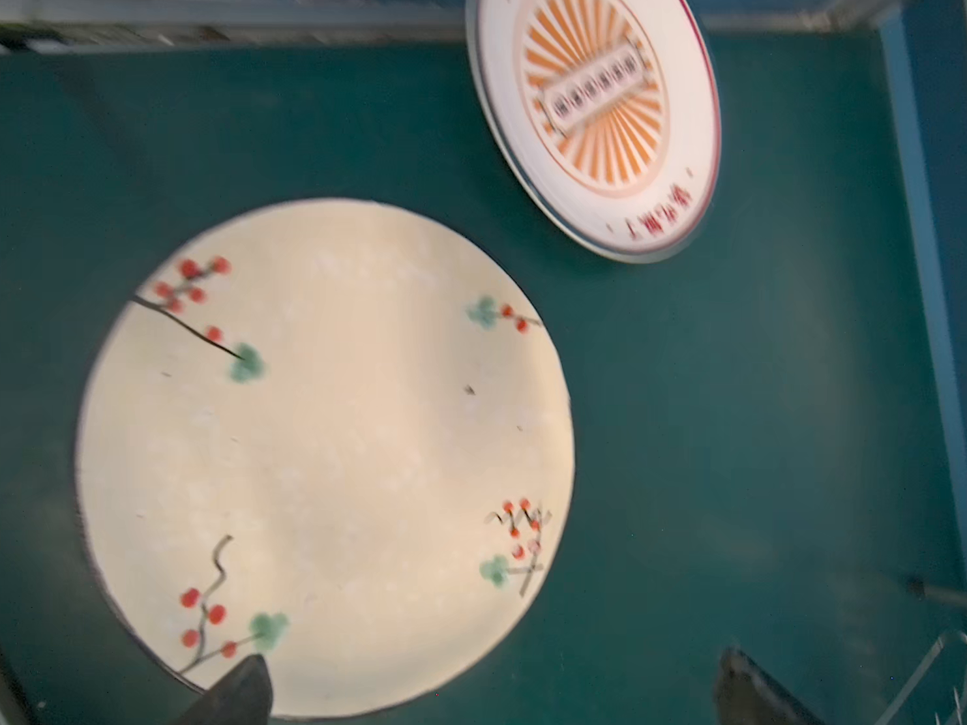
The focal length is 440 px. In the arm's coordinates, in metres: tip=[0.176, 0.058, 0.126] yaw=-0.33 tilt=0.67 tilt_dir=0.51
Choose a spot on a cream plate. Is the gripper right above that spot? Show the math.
Cream plate: pixel (325, 453)
Where the gripper would land: (372, 536)
Error right in the image ~ -0.020 m
Error up in the image ~ 0.036 m
Image right, in the arm's axes = (cos(yaw), sin(yaw)) = (cos(-0.33), sin(-0.33)) = (0.946, -0.324)
Image up, in the arm's axes = (-sin(yaw), cos(yaw)) = (0.324, 0.946)
Move = error right * image right + error up * image up = -0.020 * (0.946, -0.324) + 0.036 * (0.324, 0.946) = (-0.007, 0.041) m
Goal = tip + move = (0.176, 0.058) + (-0.007, 0.041) = (0.169, 0.099) m
Distance to move = sqrt((-0.007)**2 + 0.041**2) = 0.042 m
Lined up (within 0.02 m)? 0.042 >= 0.02, so no
